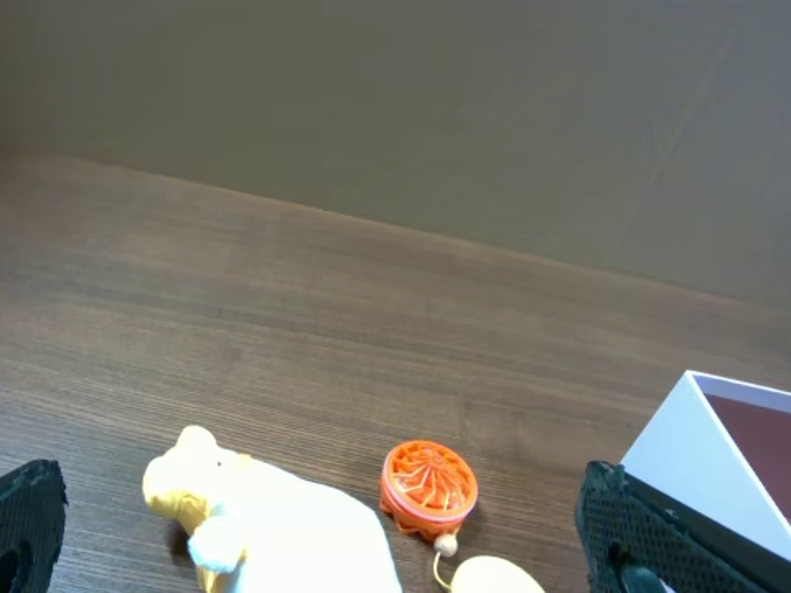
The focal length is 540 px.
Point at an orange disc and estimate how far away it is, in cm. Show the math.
Pixel: (427, 476)
Endpoints: (380, 476), (475, 503)
Size in pixels = sqrt((475 - 380)^2 + (503 - 476)^2) = 99 px
Real size ≈ 5.2 cm
Distance from the camera = focal length * real size / size in pixels = 540 * 5.2 / 99 = 28.4 cm
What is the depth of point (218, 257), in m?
0.497
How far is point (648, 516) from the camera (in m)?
0.075
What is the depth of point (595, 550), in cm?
8.9
